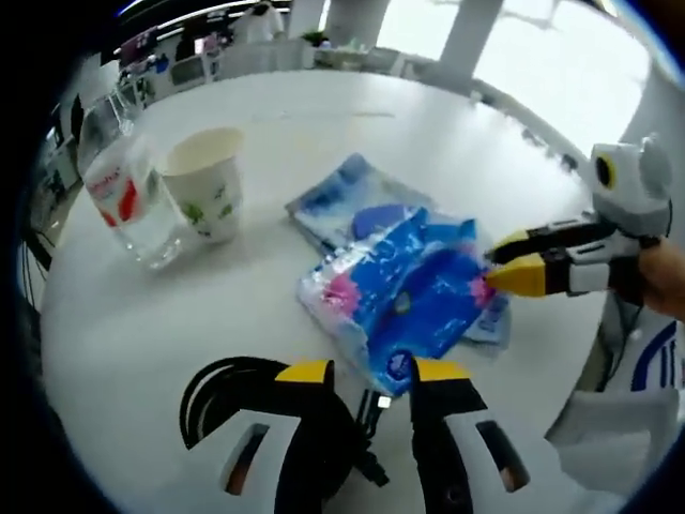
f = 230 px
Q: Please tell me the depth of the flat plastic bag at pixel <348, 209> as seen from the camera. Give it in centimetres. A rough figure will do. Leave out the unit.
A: 20
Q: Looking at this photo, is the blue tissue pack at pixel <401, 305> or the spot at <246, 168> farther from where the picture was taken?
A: spot at <246, 168>
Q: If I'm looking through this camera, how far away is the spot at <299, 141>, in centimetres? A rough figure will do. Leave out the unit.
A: 28
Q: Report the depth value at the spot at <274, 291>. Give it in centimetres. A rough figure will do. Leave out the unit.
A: 16
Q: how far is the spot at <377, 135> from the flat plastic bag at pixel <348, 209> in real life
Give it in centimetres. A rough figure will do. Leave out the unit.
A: 21
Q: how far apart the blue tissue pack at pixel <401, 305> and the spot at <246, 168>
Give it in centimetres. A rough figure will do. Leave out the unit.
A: 23
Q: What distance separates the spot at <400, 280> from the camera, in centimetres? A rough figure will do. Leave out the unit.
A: 14
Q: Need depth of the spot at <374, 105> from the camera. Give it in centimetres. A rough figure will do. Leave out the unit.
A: 44
